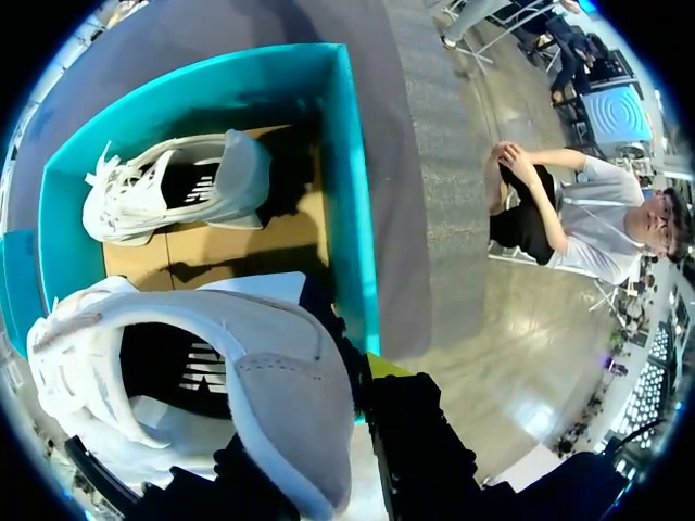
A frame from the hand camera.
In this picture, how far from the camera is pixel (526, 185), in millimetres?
565 millimetres

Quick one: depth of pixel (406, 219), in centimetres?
28.4 centimetres

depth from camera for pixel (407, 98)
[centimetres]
26.1 centimetres

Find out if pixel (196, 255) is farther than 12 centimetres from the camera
yes

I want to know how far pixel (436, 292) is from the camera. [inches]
12.2 inches

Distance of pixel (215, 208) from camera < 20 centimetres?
yes

